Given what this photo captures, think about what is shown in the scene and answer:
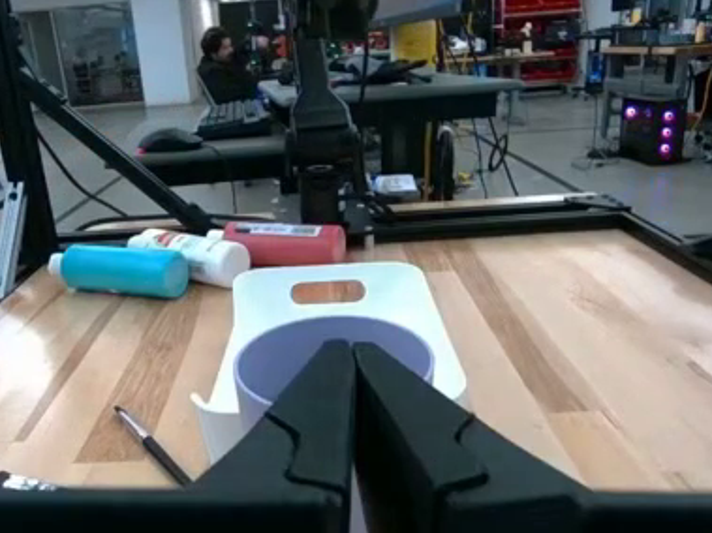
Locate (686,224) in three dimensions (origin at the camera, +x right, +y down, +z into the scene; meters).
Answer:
(1.784, -0.231, 3.497)

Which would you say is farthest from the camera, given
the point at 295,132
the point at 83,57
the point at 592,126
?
the point at 592,126

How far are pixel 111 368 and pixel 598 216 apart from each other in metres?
0.599

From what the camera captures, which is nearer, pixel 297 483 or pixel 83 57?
pixel 297 483

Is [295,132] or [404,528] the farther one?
[295,132]

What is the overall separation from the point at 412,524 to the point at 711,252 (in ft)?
2.175

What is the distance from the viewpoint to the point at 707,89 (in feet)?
15.305

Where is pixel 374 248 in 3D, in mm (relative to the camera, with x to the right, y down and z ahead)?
(20, -22, 740)

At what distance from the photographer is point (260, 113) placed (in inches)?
49.25

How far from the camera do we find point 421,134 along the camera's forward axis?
1363mm

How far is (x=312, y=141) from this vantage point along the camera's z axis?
2.305ft

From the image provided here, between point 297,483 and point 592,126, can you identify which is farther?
point 592,126

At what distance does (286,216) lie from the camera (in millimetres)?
842

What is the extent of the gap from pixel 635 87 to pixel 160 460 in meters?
5.342

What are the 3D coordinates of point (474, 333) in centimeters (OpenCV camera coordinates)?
(9.9, 5.7, 53.2)

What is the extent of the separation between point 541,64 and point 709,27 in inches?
52.99

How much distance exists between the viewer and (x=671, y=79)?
4831 millimetres

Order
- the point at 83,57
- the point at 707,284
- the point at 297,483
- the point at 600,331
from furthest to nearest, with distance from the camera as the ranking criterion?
the point at 83,57, the point at 707,284, the point at 600,331, the point at 297,483

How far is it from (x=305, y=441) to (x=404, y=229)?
27.79 inches

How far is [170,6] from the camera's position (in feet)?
15.651

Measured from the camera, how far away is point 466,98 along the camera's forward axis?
3.863ft

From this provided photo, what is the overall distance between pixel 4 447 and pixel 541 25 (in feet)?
18.113

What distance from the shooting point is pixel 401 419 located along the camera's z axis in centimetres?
7.5
